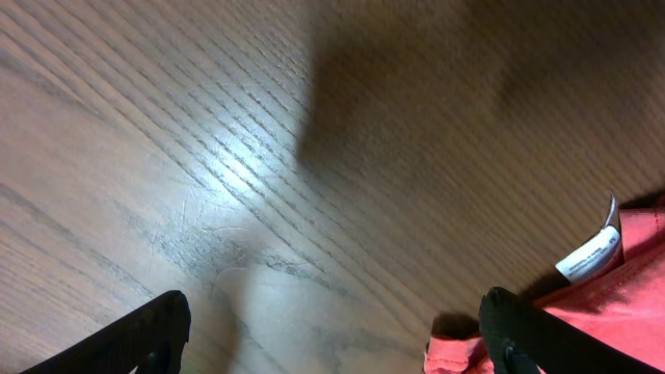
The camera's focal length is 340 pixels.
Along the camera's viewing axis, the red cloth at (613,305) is 5.9 inches out.
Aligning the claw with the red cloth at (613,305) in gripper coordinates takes 4.9 inches right and 1.6 inches down.
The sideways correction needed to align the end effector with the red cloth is 4.9 inches right.
